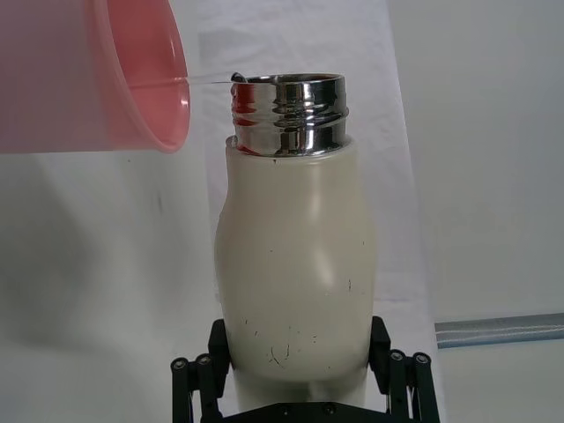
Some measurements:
Depth-wise, of point (240, 211) and point (386, 216), the nearer is point (240, 211).
Out of point (493, 69) and point (115, 359), the one further from the camera is point (493, 69).
Looking through the camera, point (217, 77) is about 571 mm away.
The distance between the lens and point (413, 130) is 760 mm.
The distance from the camera to point (115, 238) is 237 mm.
